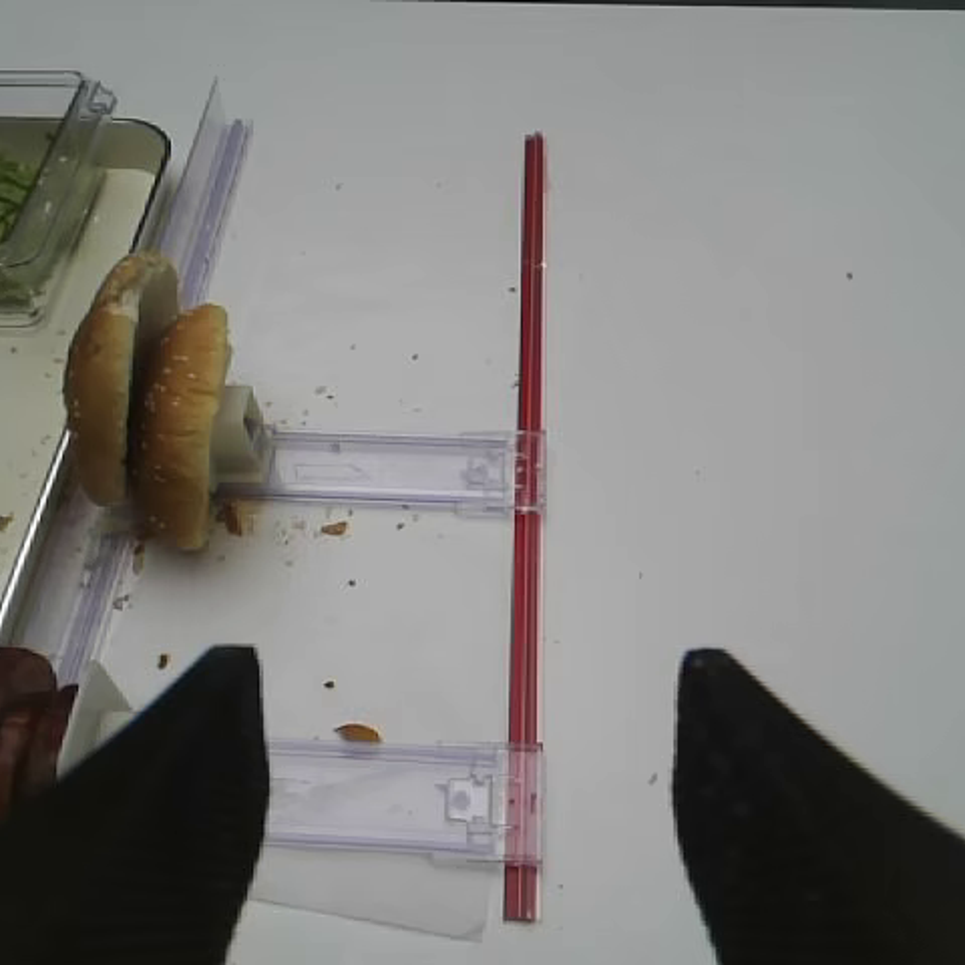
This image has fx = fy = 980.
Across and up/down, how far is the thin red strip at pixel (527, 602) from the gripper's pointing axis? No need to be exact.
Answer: 23mm to the right / 118mm down
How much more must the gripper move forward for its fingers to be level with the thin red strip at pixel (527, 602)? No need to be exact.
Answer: roughly 229mm
